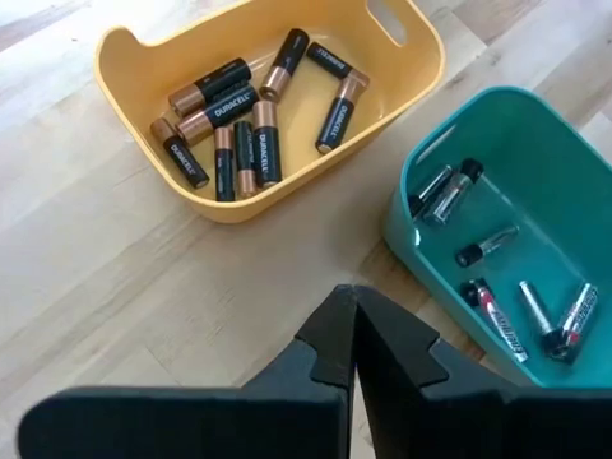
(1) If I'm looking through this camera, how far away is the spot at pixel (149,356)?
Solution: I'd say 8.1 in.
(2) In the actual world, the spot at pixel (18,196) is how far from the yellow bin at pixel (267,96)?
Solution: I'd say 5.6 in.
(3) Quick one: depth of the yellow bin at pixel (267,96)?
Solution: Approximately 9.6 in.
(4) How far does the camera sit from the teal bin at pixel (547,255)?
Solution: About 9.9 in from the camera.
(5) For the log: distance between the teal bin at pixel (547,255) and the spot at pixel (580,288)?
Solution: Somewhere around 1.1 in.
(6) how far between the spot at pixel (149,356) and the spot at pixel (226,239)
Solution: My estimate is 2.8 in.
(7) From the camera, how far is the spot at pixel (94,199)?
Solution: Looks like 8.8 in.
